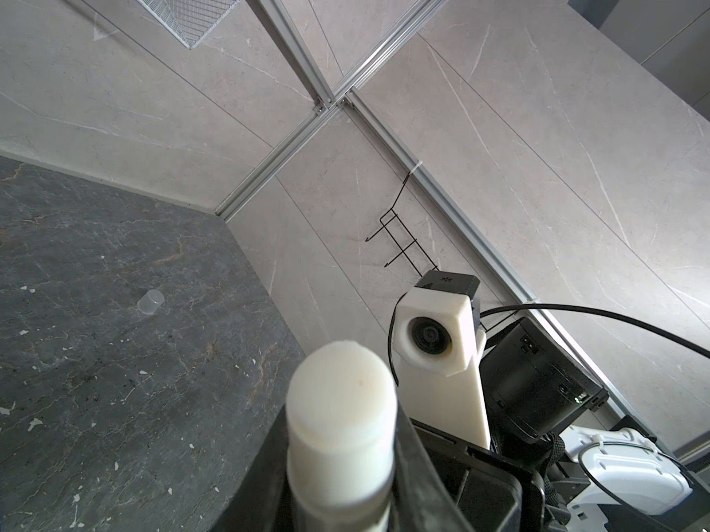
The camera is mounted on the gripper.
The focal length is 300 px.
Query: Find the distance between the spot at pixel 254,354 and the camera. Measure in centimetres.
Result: 57.4 centimetres.
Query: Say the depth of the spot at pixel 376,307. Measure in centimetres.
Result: 75.2 centimetres.
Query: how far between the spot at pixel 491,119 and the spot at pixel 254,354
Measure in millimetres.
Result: 713 millimetres.
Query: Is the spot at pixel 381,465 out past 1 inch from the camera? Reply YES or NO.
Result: YES.
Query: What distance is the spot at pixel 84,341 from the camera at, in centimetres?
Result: 33.4 centimetres.
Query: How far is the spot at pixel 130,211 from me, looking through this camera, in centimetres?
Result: 52.4 centimetres.
